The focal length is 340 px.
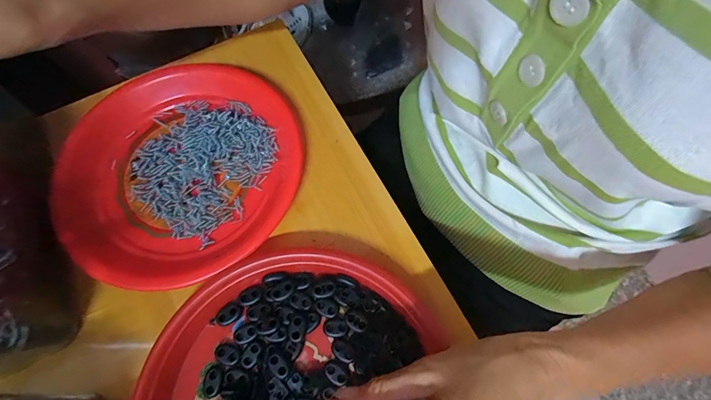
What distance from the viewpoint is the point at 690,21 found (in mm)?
129

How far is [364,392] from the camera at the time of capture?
8.51 inches

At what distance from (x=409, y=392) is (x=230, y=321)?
163mm

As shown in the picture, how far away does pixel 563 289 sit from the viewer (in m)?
0.337

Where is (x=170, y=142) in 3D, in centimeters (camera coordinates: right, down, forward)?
(-19.0, -5.9, 35.3)

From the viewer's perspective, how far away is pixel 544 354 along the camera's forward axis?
200 mm

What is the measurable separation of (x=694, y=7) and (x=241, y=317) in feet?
1.079

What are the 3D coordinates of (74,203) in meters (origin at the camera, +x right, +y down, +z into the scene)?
(-0.260, 0.003, 0.318)

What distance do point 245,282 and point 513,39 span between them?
0.877 ft

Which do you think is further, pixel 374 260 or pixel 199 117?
pixel 199 117

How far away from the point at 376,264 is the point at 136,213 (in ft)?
0.769

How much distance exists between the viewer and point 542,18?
0.176 m

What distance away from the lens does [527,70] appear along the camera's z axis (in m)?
0.198

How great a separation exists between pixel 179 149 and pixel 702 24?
1.242 feet

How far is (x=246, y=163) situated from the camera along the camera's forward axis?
0.341m

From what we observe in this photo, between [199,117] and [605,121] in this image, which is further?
[199,117]

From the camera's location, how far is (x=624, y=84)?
0.155m

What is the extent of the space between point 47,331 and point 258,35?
35.8 centimetres

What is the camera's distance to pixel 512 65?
0.206 metres

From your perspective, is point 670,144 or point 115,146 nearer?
point 670,144

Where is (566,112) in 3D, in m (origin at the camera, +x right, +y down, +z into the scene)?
(0.114, -0.047, 0.186)

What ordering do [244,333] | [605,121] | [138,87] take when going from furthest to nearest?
[138,87]
[244,333]
[605,121]

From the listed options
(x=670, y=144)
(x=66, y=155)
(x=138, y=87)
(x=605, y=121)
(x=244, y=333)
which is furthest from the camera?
(x=138, y=87)
